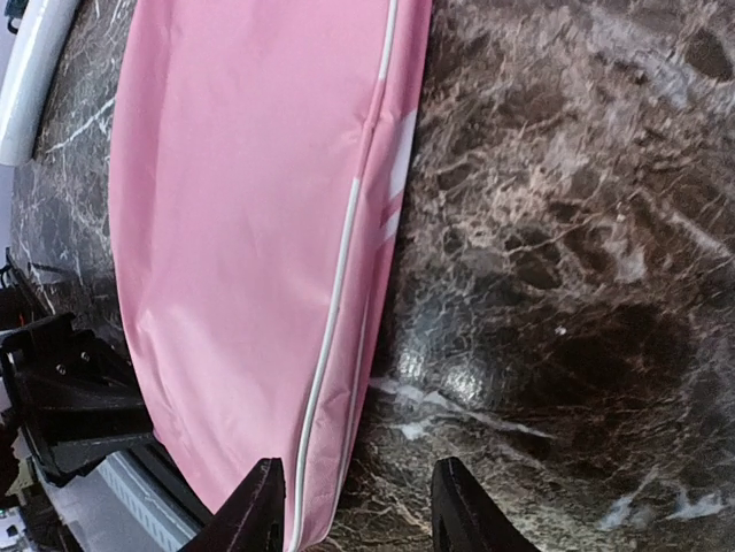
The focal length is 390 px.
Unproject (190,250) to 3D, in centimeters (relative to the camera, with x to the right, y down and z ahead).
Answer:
(-7.2, -1.2, 16.0)

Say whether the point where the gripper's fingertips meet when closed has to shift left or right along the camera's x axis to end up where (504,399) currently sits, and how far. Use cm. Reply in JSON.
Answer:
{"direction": "right", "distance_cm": 4.5}

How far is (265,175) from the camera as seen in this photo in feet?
0.46

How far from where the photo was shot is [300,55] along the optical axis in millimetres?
129

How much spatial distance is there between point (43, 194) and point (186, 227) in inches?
14.06

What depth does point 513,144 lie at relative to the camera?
104mm

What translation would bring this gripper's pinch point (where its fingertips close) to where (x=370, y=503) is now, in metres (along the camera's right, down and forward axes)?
(0.005, 0.038, 0.046)

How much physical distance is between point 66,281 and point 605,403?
1.353 feet

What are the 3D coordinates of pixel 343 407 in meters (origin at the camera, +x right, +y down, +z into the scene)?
(-0.004, 0.044, 0.127)

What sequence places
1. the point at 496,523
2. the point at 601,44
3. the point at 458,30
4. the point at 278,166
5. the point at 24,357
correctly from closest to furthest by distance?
the point at 496,523 < the point at 601,44 < the point at 458,30 < the point at 278,166 < the point at 24,357

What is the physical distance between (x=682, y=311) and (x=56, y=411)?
0.885ft

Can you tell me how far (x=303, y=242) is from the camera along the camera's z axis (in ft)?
0.43

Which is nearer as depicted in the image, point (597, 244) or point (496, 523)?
point (496, 523)

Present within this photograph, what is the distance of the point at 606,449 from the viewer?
9.4 centimetres

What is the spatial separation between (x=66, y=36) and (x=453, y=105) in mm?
488

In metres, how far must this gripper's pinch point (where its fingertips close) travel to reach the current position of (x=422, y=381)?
0.04

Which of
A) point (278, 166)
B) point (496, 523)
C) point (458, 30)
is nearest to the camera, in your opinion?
point (496, 523)

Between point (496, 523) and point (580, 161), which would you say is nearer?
point (496, 523)

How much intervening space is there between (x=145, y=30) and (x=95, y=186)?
5.32 inches

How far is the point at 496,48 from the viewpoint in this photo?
0.10 metres

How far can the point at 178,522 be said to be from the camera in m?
0.23

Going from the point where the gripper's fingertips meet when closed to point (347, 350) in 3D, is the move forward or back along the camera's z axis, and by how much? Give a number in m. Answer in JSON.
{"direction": "forward", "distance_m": 0.030}

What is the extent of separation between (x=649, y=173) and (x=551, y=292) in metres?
0.04

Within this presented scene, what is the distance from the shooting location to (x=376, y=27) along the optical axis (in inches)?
4.48

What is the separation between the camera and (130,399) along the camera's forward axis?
173 millimetres

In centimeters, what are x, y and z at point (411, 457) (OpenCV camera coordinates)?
(1.9, 6.4, 12.9)
